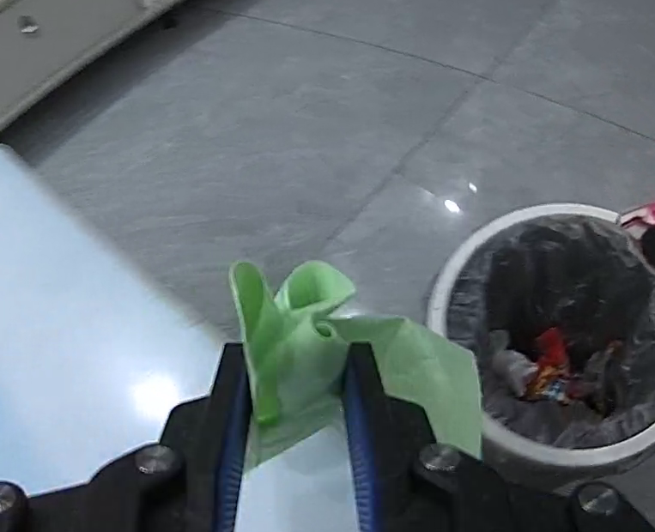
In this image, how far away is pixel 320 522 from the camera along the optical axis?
0.554 feet

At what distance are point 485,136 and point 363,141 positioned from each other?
22.7 centimetres

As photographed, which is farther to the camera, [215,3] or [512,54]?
[215,3]

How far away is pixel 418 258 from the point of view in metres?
0.78

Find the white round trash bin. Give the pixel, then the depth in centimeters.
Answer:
(563, 450), 33.8 centimeters

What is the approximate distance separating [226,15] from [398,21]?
0.54 m

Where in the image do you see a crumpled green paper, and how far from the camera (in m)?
[306, 354], 0.115 m

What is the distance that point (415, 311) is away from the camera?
0.73m

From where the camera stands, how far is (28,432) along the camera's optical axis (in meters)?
0.21

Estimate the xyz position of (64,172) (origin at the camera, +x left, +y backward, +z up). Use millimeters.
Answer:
(613, -1111, 210)

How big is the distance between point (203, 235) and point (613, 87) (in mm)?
862

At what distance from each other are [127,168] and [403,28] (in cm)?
73.2

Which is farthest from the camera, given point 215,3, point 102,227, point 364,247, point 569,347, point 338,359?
point 215,3

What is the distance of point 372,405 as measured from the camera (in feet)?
0.32

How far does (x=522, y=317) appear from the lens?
498 millimetres

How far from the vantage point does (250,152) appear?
3.316ft

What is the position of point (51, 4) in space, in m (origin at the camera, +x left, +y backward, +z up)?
(0.675, -1.051, 0.632)

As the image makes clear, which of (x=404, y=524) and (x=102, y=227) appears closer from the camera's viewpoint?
(x=404, y=524)

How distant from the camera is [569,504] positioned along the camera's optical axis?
72 mm
